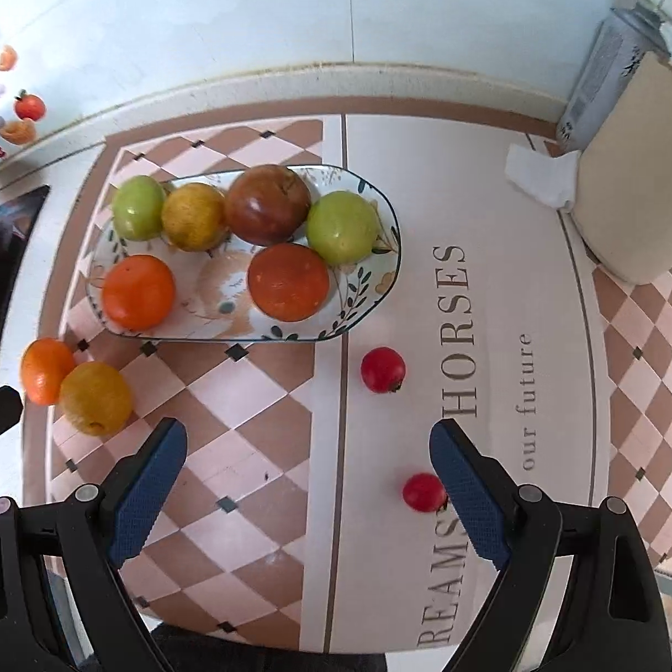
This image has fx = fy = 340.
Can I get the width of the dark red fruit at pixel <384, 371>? 3.1 centimeters.
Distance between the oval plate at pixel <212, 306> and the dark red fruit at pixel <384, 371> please 14.4 centimeters.
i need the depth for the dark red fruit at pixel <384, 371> 22.5 centimeters.
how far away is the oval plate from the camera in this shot 27.0 centimeters.
